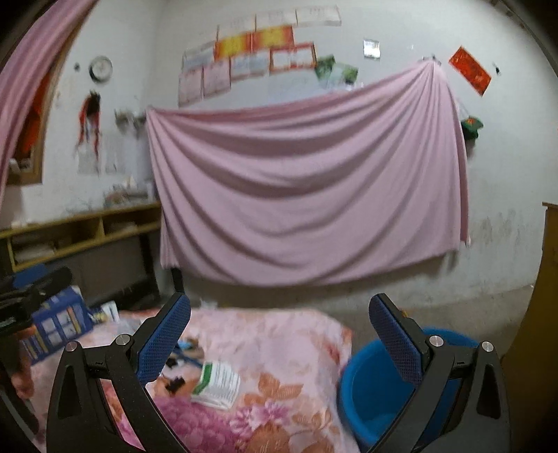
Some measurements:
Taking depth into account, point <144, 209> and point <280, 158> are 83.5 centimeters apart.
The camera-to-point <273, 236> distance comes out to 106.7 centimeters.
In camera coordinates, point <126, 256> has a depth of 120.0 centimeters.
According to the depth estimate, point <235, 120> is 101.5 centimeters from the camera.
